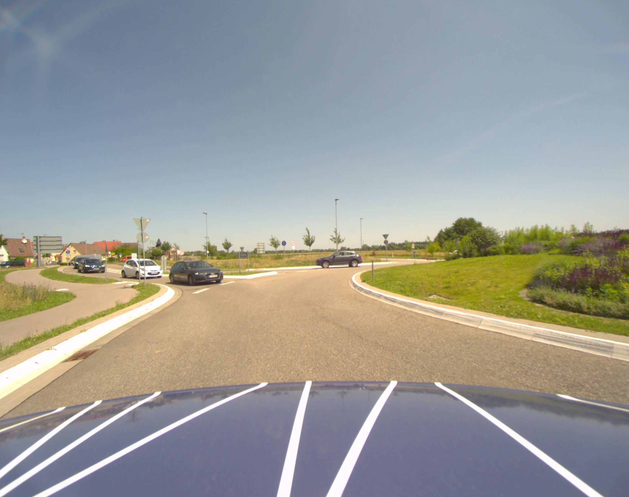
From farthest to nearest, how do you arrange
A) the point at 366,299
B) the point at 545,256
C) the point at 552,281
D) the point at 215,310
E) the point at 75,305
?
the point at 545,256 > the point at 75,305 > the point at 366,299 > the point at 215,310 > the point at 552,281

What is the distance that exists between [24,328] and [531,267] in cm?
1616

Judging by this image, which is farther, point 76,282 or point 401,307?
point 76,282

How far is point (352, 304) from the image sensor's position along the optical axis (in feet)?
25.5

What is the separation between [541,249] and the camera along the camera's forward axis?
12384mm

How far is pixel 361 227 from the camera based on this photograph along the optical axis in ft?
162

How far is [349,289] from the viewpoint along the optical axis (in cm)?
1101

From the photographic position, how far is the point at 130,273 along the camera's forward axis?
20008 millimetres

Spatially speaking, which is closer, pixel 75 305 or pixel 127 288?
pixel 75 305

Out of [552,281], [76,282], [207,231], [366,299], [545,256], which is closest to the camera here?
[552,281]

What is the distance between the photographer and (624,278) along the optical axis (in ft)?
17.3

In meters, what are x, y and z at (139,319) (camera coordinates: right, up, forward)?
(-4.95, -2.02, 6.95)

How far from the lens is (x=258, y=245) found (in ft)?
241

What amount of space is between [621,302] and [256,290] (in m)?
10.9

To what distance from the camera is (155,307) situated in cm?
828

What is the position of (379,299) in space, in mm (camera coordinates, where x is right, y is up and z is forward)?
(1975, -1577, 7716)

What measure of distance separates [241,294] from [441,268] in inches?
389

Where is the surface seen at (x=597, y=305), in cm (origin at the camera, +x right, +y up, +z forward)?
(551, -111, 500)

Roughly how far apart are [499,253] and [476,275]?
5406 millimetres

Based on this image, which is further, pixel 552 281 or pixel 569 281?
pixel 552 281

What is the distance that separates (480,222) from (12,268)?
321 feet

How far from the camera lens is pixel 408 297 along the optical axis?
27.5ft

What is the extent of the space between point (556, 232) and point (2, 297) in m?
25.9
